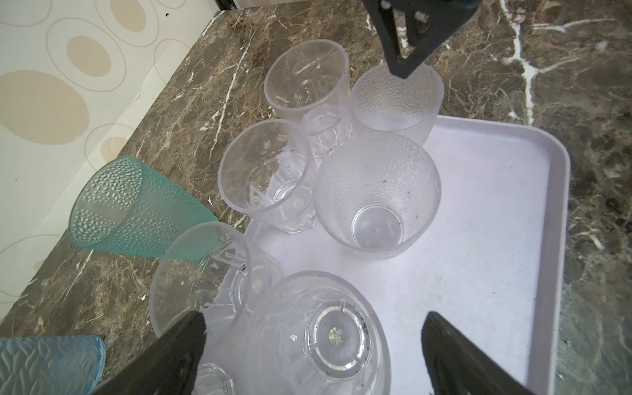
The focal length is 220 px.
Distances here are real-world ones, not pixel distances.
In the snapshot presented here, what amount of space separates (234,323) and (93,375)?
0.25 meters

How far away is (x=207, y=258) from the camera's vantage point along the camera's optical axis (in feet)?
0.67

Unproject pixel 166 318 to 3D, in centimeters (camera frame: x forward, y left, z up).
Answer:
(16.3, 10.9, -8.4)

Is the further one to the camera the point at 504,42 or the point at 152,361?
the point at 504,42

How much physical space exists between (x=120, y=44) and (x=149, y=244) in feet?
1.46

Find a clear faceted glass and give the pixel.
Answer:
(318, 334)

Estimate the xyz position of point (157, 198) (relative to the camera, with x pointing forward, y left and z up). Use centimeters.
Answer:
(19.4, 13.7, -0.1)

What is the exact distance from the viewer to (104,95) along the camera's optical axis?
421mm

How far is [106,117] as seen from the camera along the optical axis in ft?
1.41

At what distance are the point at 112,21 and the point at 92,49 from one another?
0.211ft

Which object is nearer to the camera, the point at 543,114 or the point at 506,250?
the point at 506,250

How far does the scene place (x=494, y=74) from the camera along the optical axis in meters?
0.25

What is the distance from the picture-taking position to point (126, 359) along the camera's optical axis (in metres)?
0.26

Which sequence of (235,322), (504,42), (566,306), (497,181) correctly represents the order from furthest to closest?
(504,42), (497,181), (566,306), (235,322)

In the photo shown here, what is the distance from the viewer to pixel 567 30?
248 millimetres

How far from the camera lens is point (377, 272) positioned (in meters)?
0.21

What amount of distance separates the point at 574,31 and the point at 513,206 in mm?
217

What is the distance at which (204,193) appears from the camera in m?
0.32
